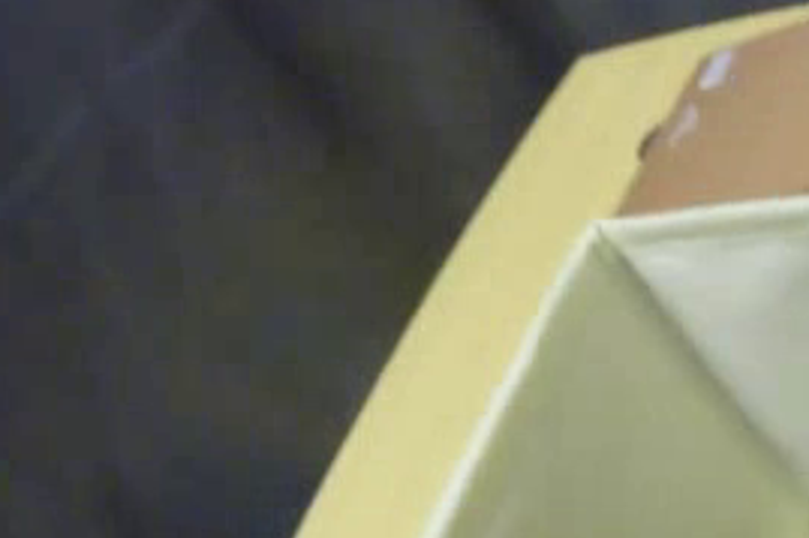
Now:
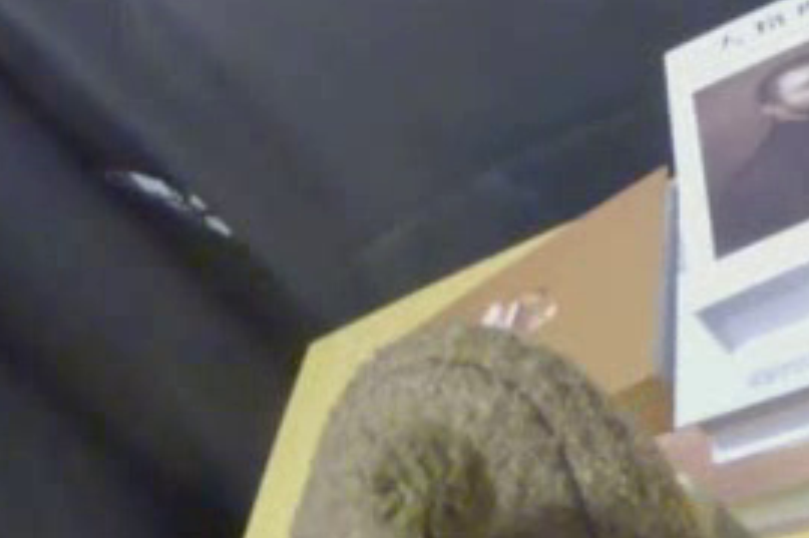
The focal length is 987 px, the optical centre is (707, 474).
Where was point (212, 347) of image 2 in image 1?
[459, 28]
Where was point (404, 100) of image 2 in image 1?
out of view
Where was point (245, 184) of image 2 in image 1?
out of view
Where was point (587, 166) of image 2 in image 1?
out of view
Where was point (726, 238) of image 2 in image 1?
out of view
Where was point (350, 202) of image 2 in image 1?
out of view
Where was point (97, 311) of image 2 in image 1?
out of view
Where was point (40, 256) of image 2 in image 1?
out of view
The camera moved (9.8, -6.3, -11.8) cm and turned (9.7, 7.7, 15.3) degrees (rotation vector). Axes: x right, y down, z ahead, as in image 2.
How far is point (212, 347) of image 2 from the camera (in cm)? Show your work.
In image 1: (459, 28)
Lens distortion: too large to triangulate
Depth ≈ 91.5 cm
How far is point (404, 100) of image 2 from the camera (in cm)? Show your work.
In image 1: out of view, so can't triangulate
Depth ≈ 83.3 cm
